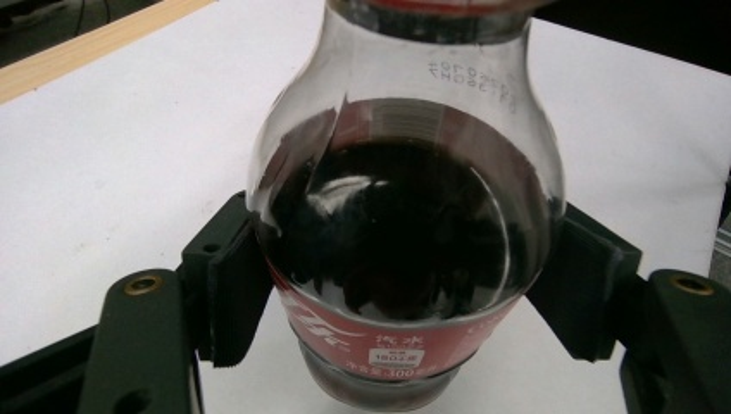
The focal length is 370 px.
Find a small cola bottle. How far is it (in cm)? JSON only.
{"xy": [404, 200], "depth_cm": 6.5}
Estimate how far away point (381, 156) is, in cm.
6.5
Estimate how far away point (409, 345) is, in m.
0.077
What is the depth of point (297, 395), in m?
0.176
